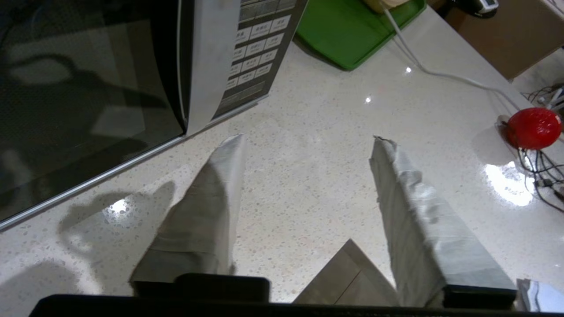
- Is pixel [421, 23] nearer the camera than the keypad seen at [255, 39] is?
[A] Yes
[B] No
- B
- Distance from camera: which is greater, pixel [358, 270] or pixel [367, 77]?
[A] pixel [358, 270]
[B] pixel [367, 77]
- B
- Give me the direct distance from the green tray seen at [352, 31] to the keypad seen at [255, 39].
[A] 0.359 metres
[B] 0.213 metres
- A
- the camera and the red button seen at [533, 127] less than 0.2 metres apart?
[A] No
[B] Yes
- A
- The green tray seen at [352, 31] — depth?
[A] 0.369 metres
[B] 0.539 metres
- B
- which of pixel [465, 88] and pixel [95, 167] does the camera see from farther away
[A] pixel [465, 88]
[B] pixel [95, 167]
- A
- Calculate the distance from pixel [72, 223] to the red button seen at [533, 127].
[A] 0.485 metres
[B] 0.698 metres
- B
- Farther one, pixel [72, 223] or pixel [146, 46]?
[A] pixel [146, 46]
[B] pixel [72, 223]
- B
